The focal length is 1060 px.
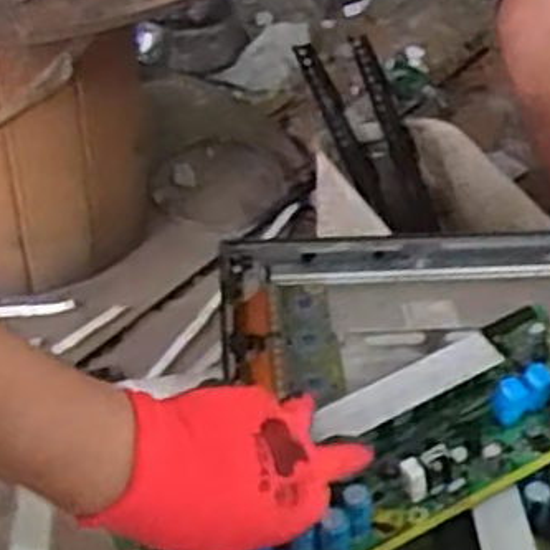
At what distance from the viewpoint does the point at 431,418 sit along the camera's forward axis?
2.173 ft

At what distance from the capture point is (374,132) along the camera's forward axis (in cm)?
129.6

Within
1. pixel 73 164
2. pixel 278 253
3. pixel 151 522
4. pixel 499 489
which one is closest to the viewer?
pixel 151 522

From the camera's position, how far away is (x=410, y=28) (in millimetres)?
1724

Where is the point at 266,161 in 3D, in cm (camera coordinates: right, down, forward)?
(-1.1, -15.5, 143.3)

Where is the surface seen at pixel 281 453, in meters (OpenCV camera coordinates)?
(0.004, 0.091, 0.540)

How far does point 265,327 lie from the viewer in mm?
780

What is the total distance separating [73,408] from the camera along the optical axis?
480 mm

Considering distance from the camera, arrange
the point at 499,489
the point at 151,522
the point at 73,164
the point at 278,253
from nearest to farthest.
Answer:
1. the point at 151,522
2. the point at 499,489
3. the point at 278,253
4. the point at 73,164

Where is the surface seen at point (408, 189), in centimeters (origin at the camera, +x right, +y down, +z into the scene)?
(16.5, -10.6, 129.3)

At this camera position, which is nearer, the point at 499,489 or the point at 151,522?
the point at 151,522

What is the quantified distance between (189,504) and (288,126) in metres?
1.049

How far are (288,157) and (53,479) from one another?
1.001 m

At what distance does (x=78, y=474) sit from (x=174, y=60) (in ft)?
3.917

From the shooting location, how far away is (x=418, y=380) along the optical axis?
0.642m

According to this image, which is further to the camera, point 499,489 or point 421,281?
point 421,281

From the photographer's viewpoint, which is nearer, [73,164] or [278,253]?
[278,253]

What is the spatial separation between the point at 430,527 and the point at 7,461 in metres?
0.261

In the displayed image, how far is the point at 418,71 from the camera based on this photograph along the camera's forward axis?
63.27 inches

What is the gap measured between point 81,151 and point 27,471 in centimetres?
70.6

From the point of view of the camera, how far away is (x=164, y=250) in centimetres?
129.7

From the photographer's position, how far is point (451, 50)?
1.690 meters

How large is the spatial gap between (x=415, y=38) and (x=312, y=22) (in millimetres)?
171
